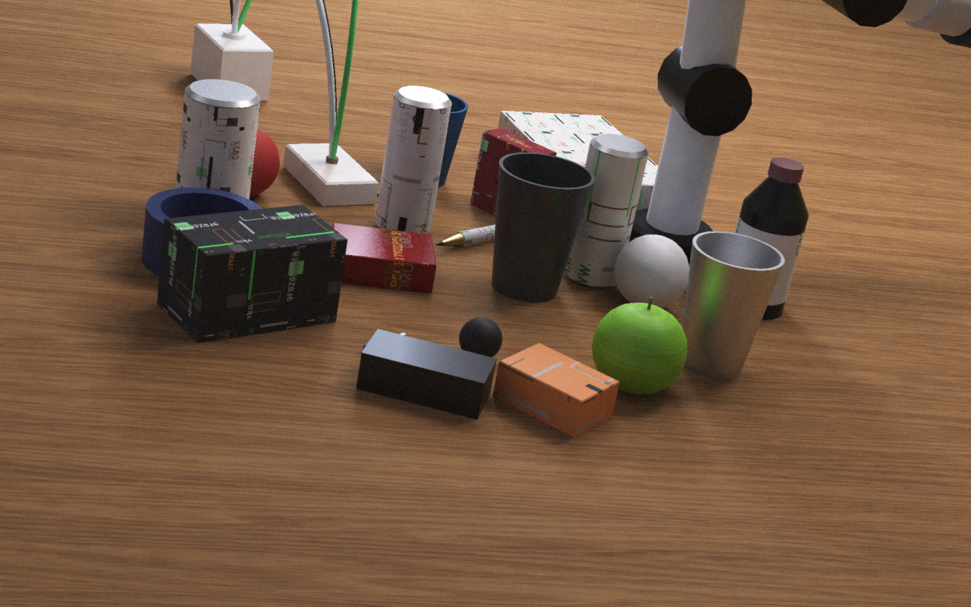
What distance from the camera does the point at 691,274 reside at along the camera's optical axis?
1322 mm

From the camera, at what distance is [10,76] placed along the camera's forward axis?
5.642 ft

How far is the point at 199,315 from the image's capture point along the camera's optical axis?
1.232 metres

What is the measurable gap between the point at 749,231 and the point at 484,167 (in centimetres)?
28.4

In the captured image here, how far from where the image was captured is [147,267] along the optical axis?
4.423 feet

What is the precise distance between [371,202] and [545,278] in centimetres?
23.4

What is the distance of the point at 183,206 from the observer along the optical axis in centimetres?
138.9

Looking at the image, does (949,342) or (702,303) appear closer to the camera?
(702,303)

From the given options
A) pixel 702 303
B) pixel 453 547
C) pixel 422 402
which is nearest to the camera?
pixel 453 547

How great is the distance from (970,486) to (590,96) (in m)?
0.896

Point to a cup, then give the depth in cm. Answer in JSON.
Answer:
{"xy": [726, 300], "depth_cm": 130.2}

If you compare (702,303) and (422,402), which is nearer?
(422,402)

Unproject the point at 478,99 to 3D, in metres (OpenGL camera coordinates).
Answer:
(-0.009, 0.243, -1.921)

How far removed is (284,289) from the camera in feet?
4.165

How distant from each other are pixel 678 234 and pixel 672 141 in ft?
0.295

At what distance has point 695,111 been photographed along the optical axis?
1462 millimetres

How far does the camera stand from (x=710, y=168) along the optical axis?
4.959ft

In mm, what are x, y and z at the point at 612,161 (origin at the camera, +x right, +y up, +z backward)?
(111, 125, -1412)
